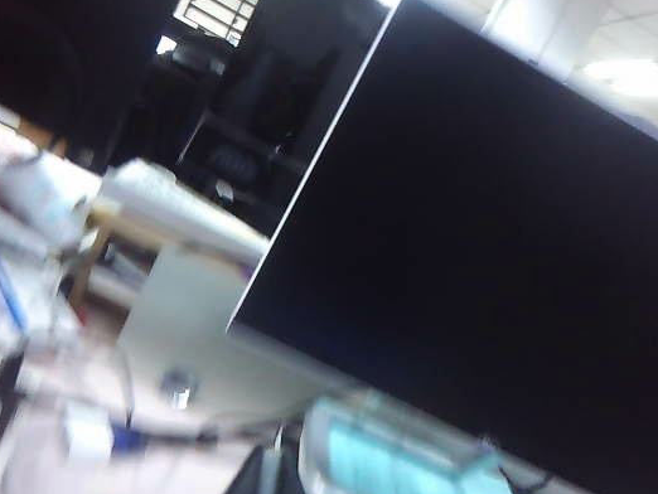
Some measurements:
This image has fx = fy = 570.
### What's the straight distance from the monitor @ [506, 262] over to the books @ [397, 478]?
It comes to 24.1 cm.

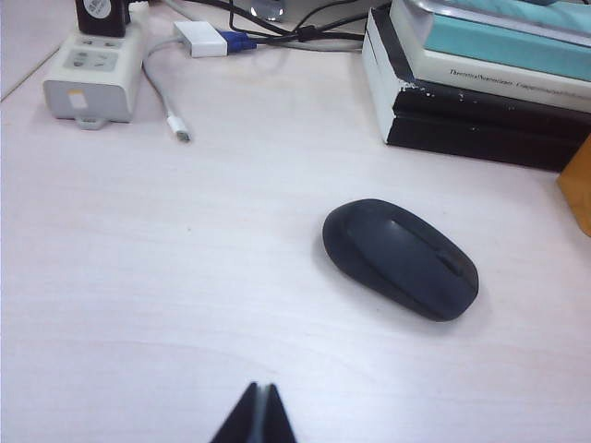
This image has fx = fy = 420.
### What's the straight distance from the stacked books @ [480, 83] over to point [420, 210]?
It comes to 14.4 cm.

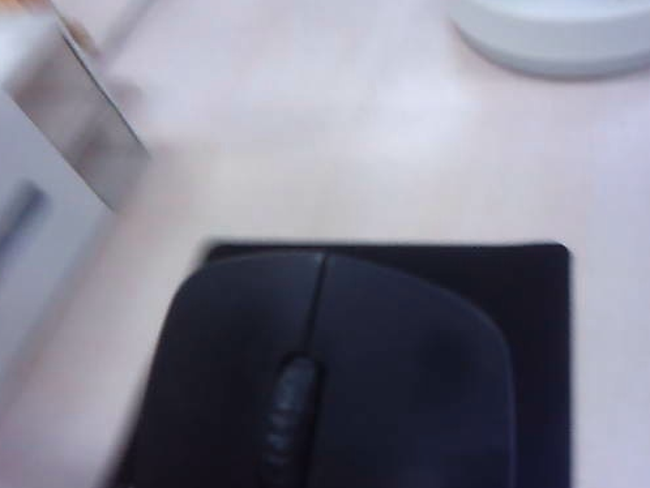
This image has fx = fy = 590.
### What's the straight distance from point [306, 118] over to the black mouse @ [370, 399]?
It comes to 36.6 cm.

